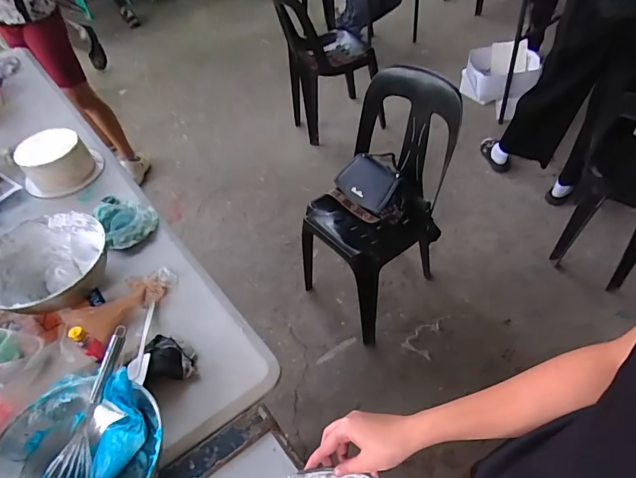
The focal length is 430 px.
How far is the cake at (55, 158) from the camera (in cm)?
105.9
